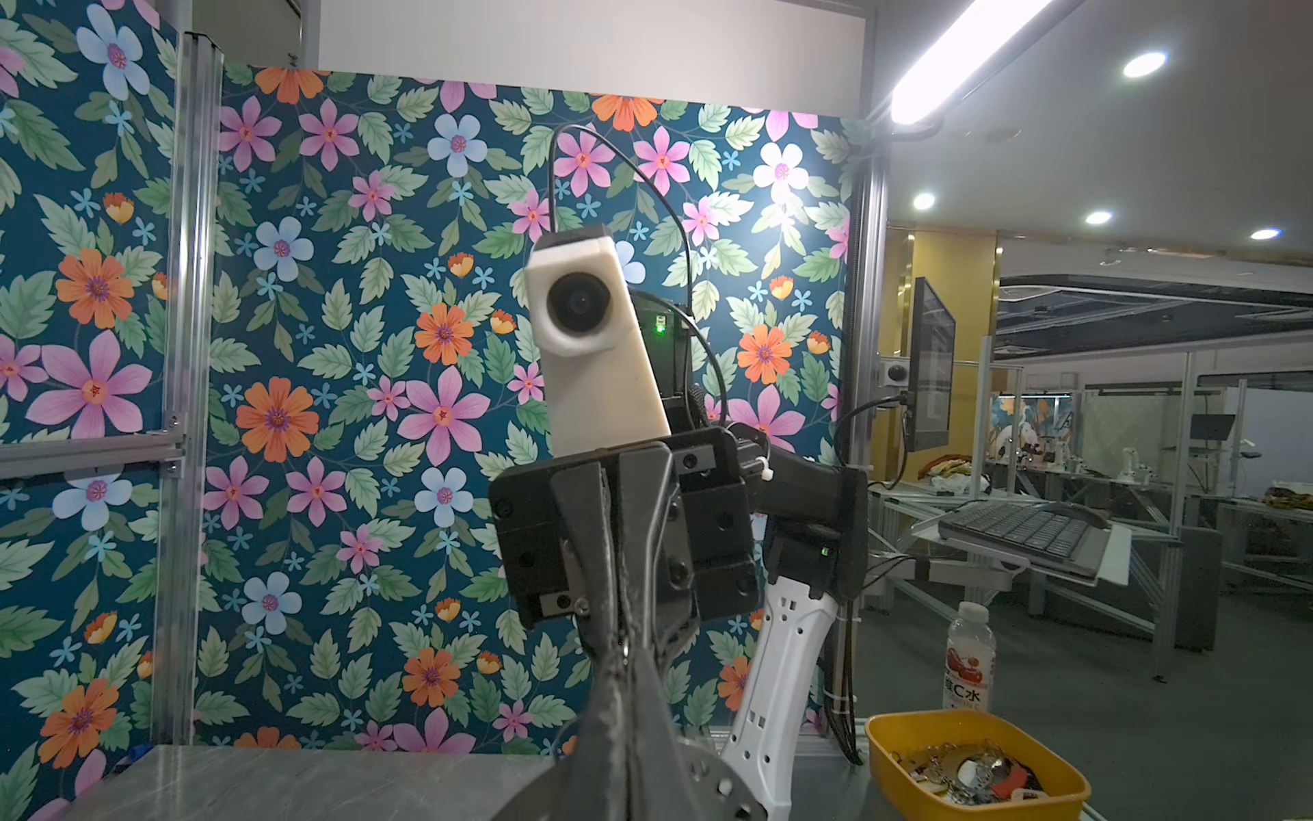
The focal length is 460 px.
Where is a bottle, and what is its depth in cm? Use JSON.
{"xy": [968, 659], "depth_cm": 75.9}
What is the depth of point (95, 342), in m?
0.569
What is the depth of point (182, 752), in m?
0.625
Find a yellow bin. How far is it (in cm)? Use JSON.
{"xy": [905, 733], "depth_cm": 68.6}
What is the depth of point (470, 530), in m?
0.725
